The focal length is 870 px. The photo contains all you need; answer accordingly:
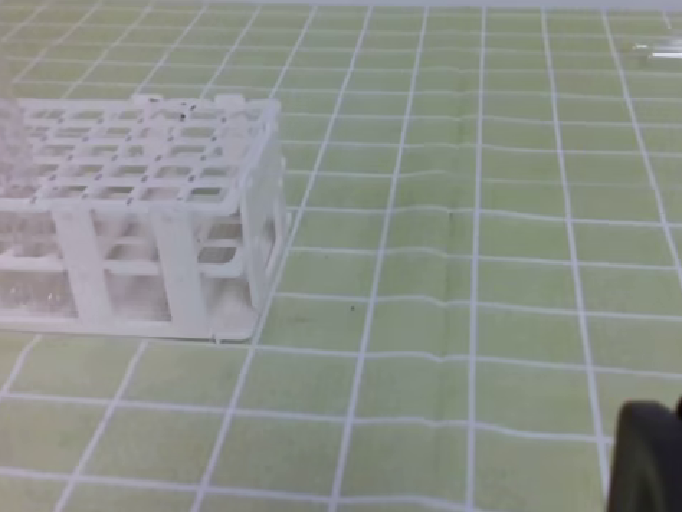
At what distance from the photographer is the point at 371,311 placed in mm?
379

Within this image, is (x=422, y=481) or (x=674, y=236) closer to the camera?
(x=422, y=481)

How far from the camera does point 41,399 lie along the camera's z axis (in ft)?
1.103

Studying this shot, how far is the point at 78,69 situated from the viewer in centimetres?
61.3

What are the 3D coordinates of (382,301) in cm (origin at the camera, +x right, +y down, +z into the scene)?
(1.8, 2.0, 38.6)

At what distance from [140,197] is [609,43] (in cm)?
43.5

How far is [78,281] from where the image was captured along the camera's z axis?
35.2 centimetres

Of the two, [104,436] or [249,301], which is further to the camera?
[249,301]

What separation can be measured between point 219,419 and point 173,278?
0.194ft

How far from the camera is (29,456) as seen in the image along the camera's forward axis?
0.311 m

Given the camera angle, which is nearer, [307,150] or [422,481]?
[422,481]

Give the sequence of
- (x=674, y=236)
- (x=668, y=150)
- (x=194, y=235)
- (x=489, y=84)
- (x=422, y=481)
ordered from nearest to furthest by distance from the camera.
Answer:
(x=422, y=481) → (x=194, y=235) → (x=674, y=236) → (x=668, y=150) → (x=489, y=84)

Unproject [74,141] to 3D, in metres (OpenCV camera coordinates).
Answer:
(-0.115, -0.049, 0.380)

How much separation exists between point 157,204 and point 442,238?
6.23 inches

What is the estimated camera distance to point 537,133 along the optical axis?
0.524m

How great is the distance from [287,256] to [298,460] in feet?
0.436

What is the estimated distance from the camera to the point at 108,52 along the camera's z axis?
0.643 meters

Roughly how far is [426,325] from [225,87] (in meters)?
0.288

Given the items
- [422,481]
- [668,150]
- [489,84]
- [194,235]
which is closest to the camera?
[422,481]

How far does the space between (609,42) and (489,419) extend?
416 mm

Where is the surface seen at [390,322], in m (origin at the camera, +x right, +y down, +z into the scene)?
(0.021, 0.029, 0.373)

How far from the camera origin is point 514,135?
20.58 inches

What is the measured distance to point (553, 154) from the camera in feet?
1.645
